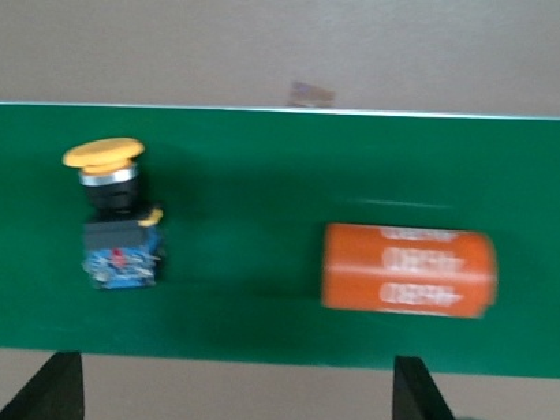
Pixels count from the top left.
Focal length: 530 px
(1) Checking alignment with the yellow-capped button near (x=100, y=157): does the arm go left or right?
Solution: Left
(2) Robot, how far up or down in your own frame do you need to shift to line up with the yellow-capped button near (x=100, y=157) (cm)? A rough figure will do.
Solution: Up by 6 cm
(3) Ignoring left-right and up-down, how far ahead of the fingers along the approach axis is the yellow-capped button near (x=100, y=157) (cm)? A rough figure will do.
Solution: 12 cm
